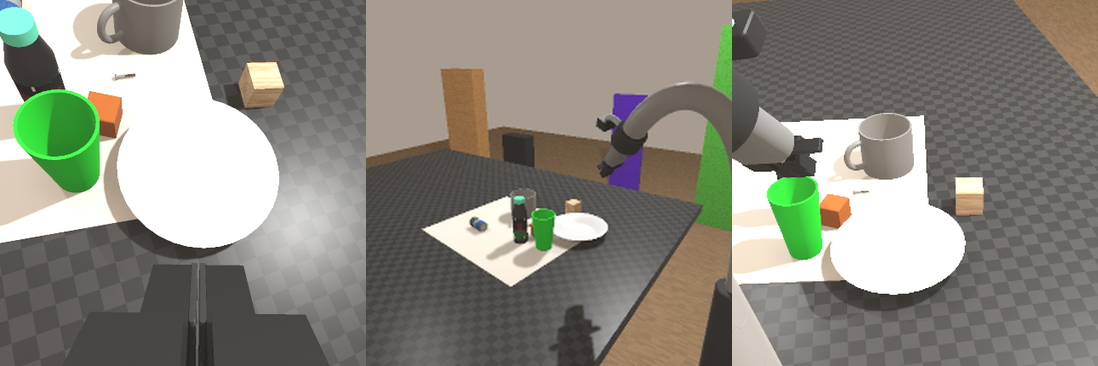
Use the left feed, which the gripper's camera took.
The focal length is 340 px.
Input: Depth check: is the bolt seen at <124, 76> in front of the bottle seen at <27, 54> from the camera's point of view? True or false?
Output: False
Input: Let me know how far beyond the cup seen at <61, 135> the cube seen at <260, 84> sits along the viewing direction. Answer in a sentence.
Output: The gap is 0.064 meters.
Input: Estimate how far from the lens the mug seen at <141, 19> is. Answer in a sentence.
Output: I'd say 0.406 meters.
Input: From this vantage point, how far off is point <297, 39>? Tell me briefly.
Output: About 0.510 meters from the camera.
Input: What's the depth of the plate seen at <198, 172> in this frame? Tell me briefly.
Output: Maybe 0.400 meters.
Input: Camera-to-point <313, 152> range? Answer in a sentence.
Output: It's 0.438 meters away.
Input: depth of point <200, 150>
Tell me briefly.
Output: 0.411 meters.
